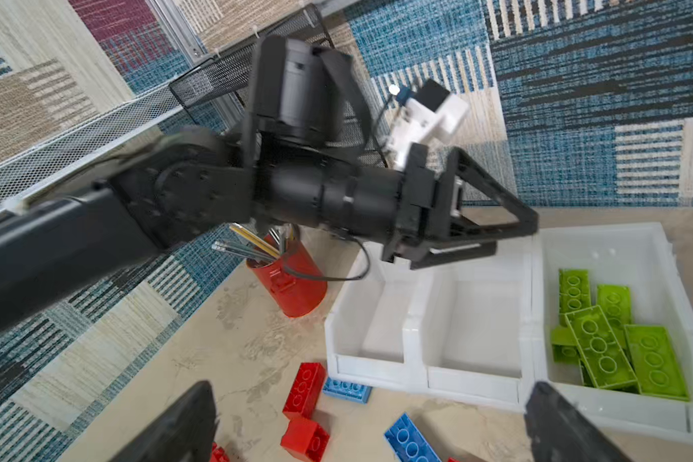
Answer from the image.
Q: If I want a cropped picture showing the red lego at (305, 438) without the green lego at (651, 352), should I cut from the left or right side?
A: right
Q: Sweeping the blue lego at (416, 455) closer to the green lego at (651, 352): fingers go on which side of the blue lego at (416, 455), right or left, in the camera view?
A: left
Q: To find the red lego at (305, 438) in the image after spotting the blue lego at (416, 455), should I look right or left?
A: left
